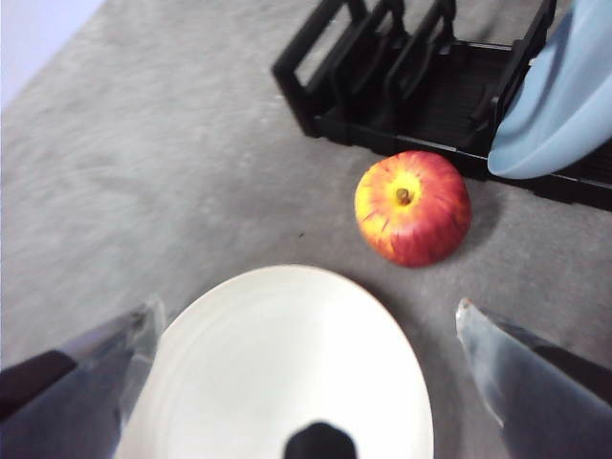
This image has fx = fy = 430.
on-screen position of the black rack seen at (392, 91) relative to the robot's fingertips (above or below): above
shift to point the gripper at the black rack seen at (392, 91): 5.4 centimetres right / 5.3 centimetres up
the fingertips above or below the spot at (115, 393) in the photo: above
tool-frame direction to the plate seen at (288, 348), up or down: down
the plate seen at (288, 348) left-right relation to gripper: left
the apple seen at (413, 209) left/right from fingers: 5.8 centimetres right
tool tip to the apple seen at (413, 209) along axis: 12.1 centimetres
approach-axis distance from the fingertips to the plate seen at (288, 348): 13.4 centimetres
